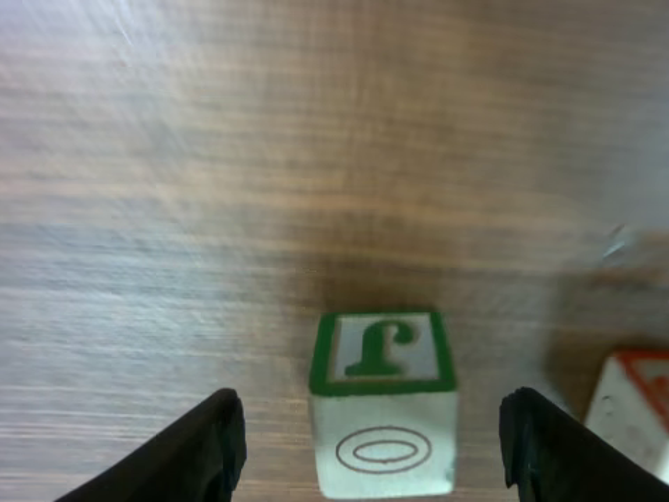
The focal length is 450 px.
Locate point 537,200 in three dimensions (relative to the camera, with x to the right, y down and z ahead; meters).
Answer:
(0.046, -0.011, 0.097)

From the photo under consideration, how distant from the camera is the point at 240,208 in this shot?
10.4cm

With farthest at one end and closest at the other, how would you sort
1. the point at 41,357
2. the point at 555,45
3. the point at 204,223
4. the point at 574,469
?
the point at 41,357 > the point at 204,223 > the point at 555,45 > the point at 574,469

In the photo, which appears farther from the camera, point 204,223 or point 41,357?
point 41,357

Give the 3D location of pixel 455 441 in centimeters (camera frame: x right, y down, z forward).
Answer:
(2.5, 3.9, 9.0)

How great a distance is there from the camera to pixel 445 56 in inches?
3.41

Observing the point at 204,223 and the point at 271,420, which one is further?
the point at 271,420

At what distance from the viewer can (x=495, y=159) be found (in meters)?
0.09

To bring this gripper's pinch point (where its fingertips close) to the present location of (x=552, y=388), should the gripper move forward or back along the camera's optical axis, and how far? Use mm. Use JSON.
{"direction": "forward", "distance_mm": 26}

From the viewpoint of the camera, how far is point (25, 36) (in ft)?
0.30

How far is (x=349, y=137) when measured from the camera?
3.74 inches

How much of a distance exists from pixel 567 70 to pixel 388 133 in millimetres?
38

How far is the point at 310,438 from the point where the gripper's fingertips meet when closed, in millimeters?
47

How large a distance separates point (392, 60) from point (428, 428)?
0.07m

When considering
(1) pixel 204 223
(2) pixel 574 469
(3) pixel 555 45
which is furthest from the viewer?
(1) pixel 204 223

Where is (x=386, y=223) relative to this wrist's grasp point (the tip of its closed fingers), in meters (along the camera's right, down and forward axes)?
(0.003, -0.040, 0.008)

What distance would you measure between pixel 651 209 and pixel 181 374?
125 mm

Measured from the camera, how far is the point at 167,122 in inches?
3.81

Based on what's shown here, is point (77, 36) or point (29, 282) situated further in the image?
point (29, 282)

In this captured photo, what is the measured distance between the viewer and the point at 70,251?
0.11m

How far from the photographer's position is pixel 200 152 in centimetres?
9.9

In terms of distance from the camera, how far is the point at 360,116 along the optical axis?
0.09 m

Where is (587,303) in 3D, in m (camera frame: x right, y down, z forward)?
(0.064, 0.013, 0.108)

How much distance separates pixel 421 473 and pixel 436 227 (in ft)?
0.17

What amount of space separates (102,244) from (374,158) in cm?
6.6

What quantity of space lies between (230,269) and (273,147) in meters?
0.03

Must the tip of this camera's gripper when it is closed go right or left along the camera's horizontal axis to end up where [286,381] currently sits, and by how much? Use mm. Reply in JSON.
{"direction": "left", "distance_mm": 22}
